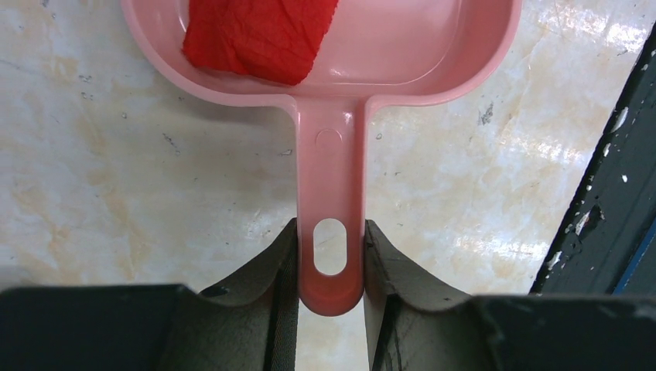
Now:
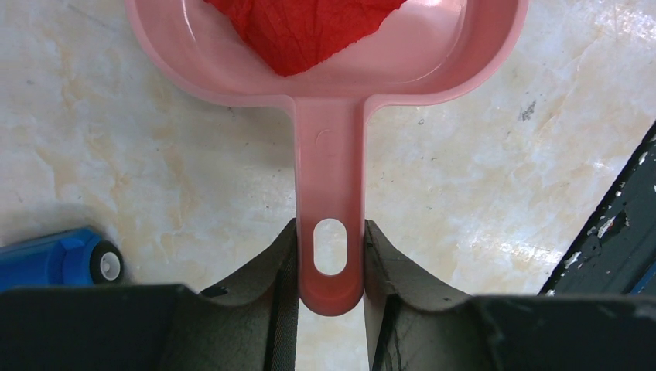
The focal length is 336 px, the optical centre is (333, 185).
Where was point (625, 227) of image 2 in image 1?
[601, 221]
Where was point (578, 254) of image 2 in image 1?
[559, 254]
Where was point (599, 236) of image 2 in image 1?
[577, 232]
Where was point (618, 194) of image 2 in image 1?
[589, 188]
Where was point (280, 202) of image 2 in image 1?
[240, 237]
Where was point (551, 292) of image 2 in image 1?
[539, 295]
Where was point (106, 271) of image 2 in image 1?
hidden
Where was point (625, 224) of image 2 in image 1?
[600, 218]
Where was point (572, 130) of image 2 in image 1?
[533, 129]
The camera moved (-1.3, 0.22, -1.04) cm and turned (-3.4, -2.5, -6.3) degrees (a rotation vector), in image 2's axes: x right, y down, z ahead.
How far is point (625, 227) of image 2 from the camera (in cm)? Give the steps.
Match in image 1: (601, 221)
Lens distortion: small
With the camera's turn undone = (601, 221) rotated by (3.4, 2.5, 6.3) degrees = (619, 233)
Shift in x = 619 − 625 = -6 px, too small to triangulate
Estimated depth ≈ 21.7 cm
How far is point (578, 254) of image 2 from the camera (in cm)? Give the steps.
Match in image 1: (559, 254)
Lens distortion: small
With the camera's turn undone = (559, 254) rotated by (3.4, 2.5, 6.3) degrees = (570, 261)
Shift in x = 570 − 578 = -8 px, too small to triangulate
Estimated depth ≈ 22.4 cm
